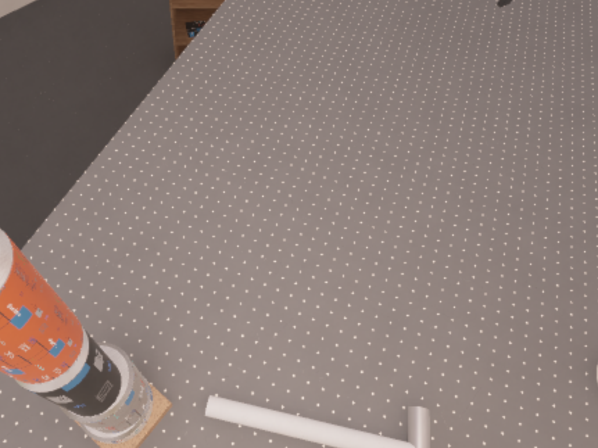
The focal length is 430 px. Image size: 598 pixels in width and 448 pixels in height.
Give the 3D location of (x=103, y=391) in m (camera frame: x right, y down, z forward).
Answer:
(-0.165, 0.142, 0.356)

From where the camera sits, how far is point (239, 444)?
0.554 m

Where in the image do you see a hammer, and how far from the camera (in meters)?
(346, 440), 0.555 meters

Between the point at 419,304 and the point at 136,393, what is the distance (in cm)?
43.6

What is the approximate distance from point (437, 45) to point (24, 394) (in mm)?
1063

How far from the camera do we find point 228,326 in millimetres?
626

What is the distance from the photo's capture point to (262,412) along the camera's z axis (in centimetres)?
55.5

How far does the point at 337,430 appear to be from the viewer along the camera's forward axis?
560 millimetres

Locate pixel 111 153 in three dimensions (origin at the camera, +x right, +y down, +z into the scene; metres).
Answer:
(-0.339, -0.127, 0.748)

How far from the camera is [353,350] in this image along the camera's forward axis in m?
0.640

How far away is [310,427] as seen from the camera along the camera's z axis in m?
0.555

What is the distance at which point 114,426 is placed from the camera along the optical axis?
443mm

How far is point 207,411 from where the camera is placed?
545 millimetres
